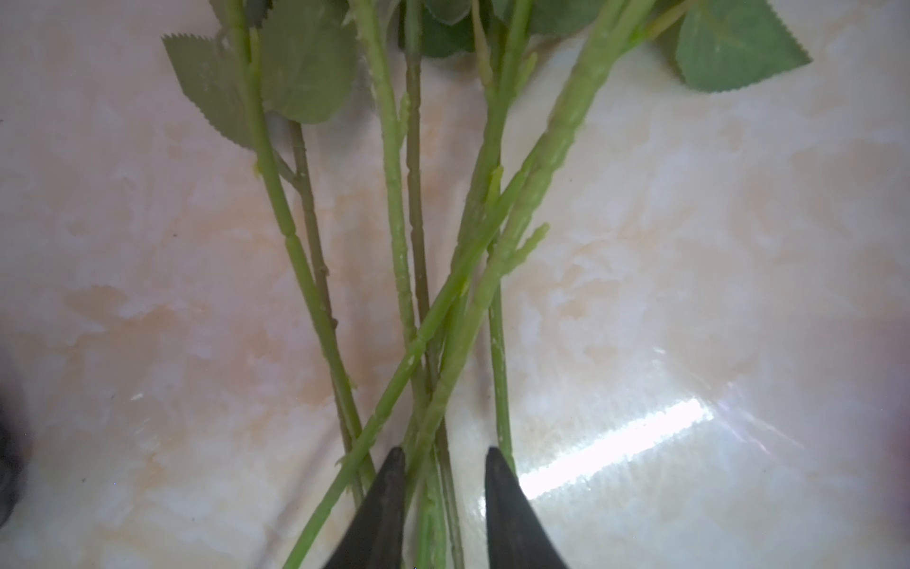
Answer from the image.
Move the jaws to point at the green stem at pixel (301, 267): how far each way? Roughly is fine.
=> Left: 5 centimeters, then up: 4 centimeters
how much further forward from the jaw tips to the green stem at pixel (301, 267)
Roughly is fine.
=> About 5 centimeters
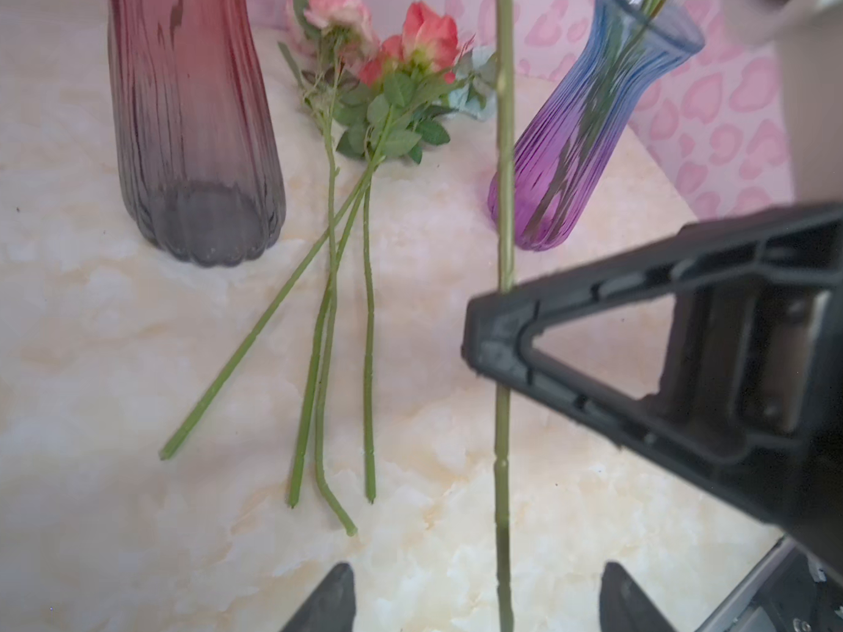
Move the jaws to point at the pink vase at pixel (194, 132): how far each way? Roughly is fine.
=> Left: 16 centimeters, then up: 9 centimeters
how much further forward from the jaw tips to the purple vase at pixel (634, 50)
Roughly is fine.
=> About 31 centimeters
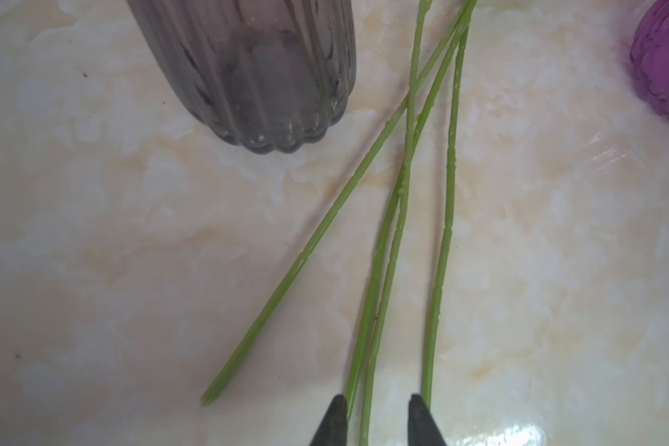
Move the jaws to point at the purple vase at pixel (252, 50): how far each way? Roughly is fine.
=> Left: 5 centimeters, then up: 10 centimeters
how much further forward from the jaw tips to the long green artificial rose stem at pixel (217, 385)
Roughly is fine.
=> About 5 centimeters
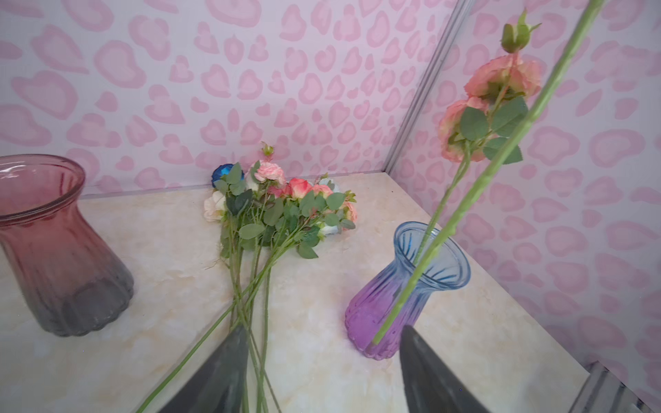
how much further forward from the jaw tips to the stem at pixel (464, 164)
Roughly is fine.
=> About 23 centimeters
